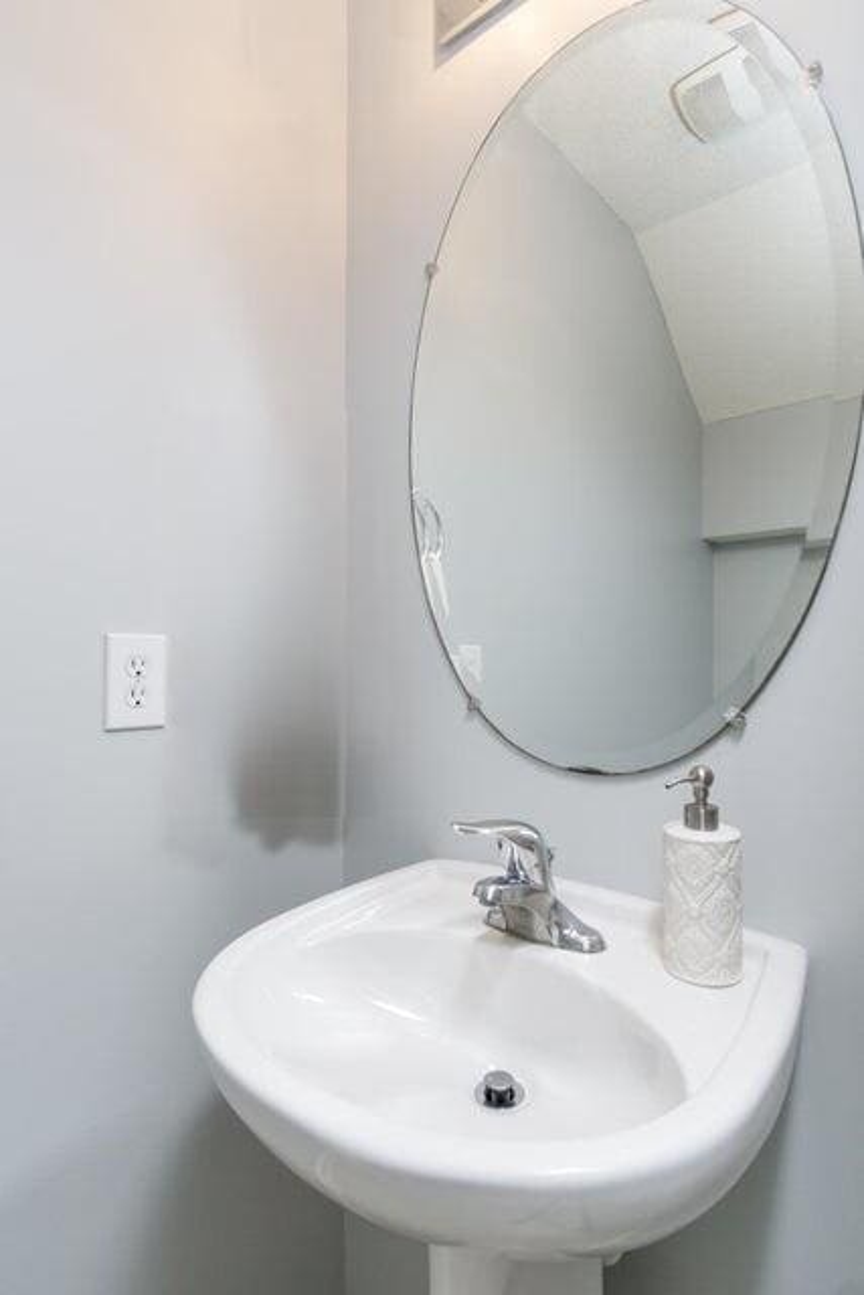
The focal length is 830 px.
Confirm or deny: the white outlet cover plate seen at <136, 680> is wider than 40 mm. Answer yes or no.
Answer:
yes
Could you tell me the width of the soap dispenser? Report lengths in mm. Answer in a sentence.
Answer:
A grasp on the soap dispenser requires a jaw opening of about 65 mm.
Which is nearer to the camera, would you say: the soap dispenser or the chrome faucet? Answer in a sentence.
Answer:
Of the soap dispenser and the chrome faucet, the one in front from the camera's view is the soap dispenser.
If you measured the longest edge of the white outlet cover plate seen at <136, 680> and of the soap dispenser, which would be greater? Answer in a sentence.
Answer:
Comparing the real dimensions of the white outlet cover plate seen at <136, 680> and the soap dispenser, the bigger is the soap dispenser.
